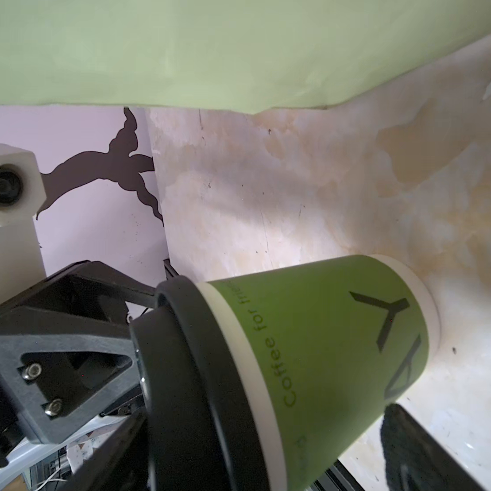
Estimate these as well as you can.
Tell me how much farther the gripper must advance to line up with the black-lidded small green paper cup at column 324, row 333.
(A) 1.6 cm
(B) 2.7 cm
(A)
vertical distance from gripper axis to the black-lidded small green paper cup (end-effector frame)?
2.0 cm up
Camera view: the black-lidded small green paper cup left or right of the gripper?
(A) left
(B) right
(B)
